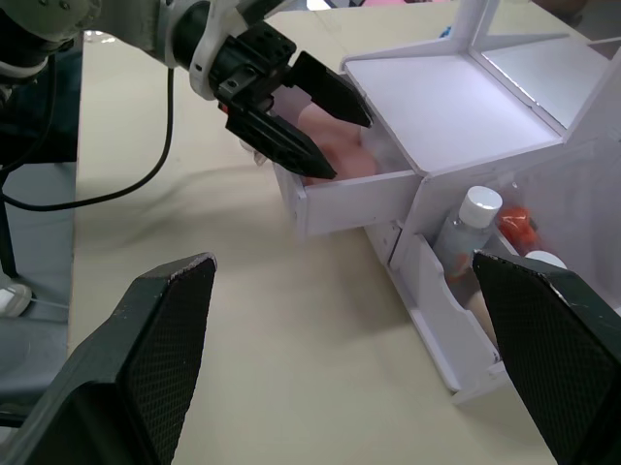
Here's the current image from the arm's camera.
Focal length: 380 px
Do you think the open drawer seen at x=359, y=199 or the point at x=343, y=328 is closer to the camera? The open drawer seen at x=359, y=199.
Taking 5 inches as the threshold, is the point at x=542, y=173 beyond it from the camera? (yes/no) Yes.
Is the separation between the point at x=147, y=284 and the camera under 4.3 inches? (yes/no) Yes.
How far away does the point at x=370, y=145 sit from the point where this was shot? 12.4 inches.
